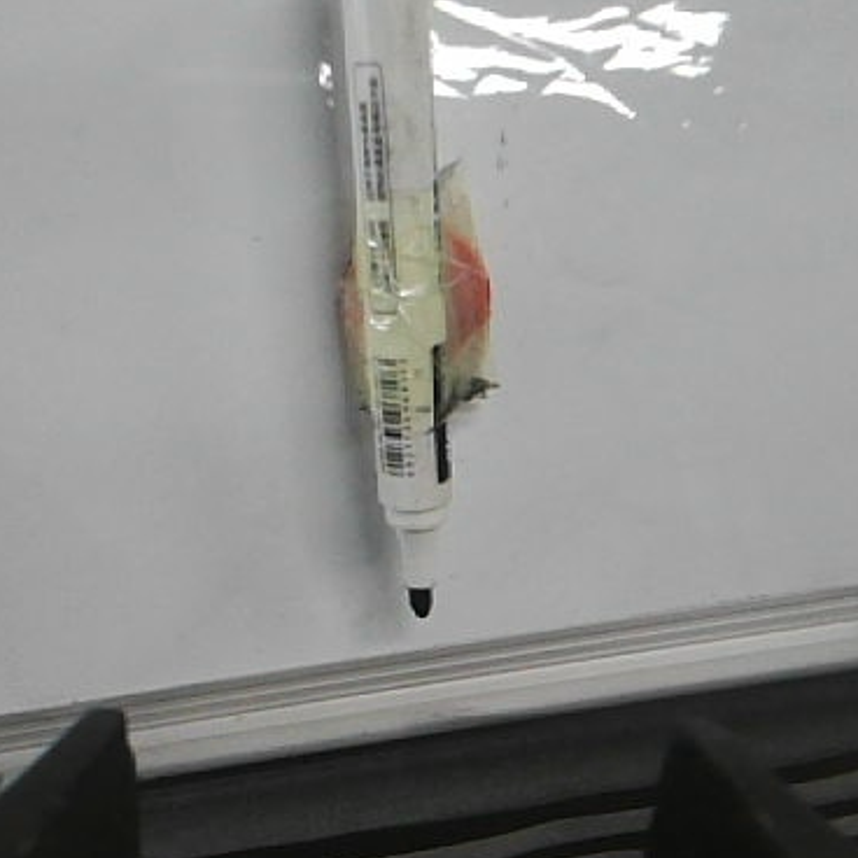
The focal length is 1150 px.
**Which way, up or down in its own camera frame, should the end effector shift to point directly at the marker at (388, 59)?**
up

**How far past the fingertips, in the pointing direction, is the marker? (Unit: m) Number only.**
0.12

